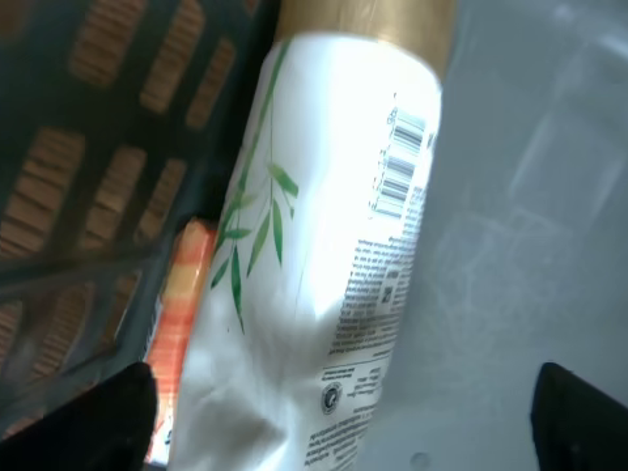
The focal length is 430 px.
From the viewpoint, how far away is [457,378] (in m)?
0.17

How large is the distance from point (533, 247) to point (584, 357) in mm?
52

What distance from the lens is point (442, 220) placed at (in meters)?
0.16

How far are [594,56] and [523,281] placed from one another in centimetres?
8.9

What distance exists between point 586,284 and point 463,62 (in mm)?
101

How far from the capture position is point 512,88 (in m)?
0.16

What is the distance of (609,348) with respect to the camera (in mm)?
167

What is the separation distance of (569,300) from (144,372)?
157 millimetres

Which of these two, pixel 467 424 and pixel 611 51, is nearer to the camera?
pixel 611 51

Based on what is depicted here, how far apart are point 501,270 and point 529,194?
1.24 inches

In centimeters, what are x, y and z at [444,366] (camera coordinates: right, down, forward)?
(5.3, 5.4, 17.1)

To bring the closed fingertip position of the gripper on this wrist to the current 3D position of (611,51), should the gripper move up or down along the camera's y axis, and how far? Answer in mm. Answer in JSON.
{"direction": "up", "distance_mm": 102}

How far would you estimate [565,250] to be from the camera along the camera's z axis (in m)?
0.16

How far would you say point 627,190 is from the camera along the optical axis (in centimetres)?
15.9

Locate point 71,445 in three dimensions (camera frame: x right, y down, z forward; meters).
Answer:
(-0.038, 0.033, 0.068)

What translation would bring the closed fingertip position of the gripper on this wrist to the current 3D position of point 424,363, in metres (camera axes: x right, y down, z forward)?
(0.041, 0.018, 0.075)

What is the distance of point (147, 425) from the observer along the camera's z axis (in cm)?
9.4

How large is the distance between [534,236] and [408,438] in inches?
3.85

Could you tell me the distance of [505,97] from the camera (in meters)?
0.16

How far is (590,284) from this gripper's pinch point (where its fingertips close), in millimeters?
128

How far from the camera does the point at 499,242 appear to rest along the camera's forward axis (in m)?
0.16

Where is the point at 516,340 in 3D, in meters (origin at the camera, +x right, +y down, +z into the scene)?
(0.082, 0.043, 0.168)
